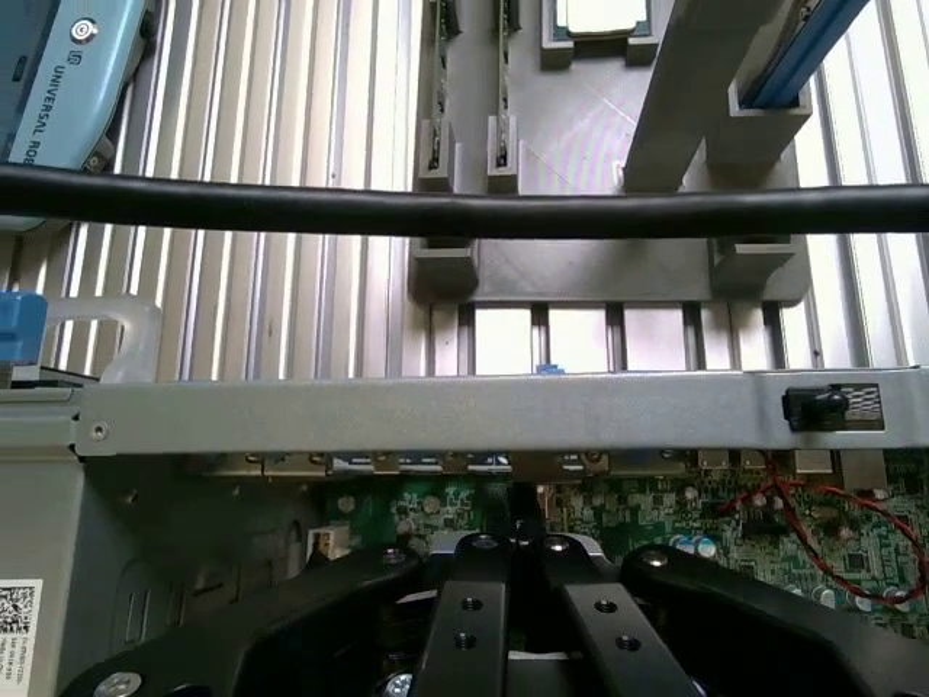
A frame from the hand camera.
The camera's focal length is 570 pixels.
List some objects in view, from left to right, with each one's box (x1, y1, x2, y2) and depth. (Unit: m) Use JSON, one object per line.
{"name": "open metal computer chassis", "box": [0, 0, 929, 696], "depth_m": 0.155}
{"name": "green circuit board", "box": [325, 452, 929, 640], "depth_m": 0.261}

